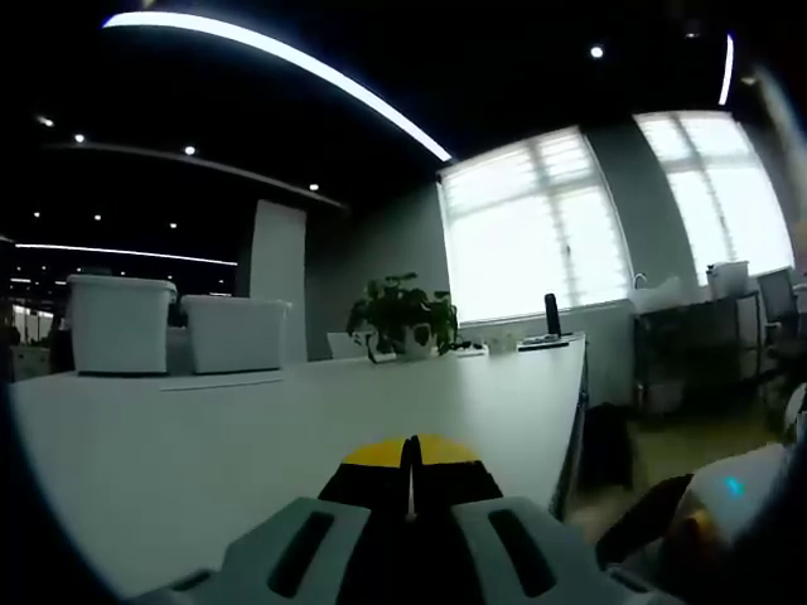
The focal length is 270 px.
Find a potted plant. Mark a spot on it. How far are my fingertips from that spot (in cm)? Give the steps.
Where the fingertips would meet: pixel (406, 409), depth ≈ 12.4 cm
Potted plant: pixel (407, 320), depth ≈ 94.4 cm
Ahead = object depth − fingertip depth = 94.4 − 12.4 = 82.0 cm
Right of the fingertips ≈ -1.0 cm
Down from the fingertips ≈ 0.0 cm
Total distance = √(ahead² + right² + down²) = √(82.0² + (-1.0)² + 0.0²) = 82.0 cm
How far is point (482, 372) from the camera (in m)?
0.508
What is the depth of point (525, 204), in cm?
219.3
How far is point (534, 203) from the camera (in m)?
2.141
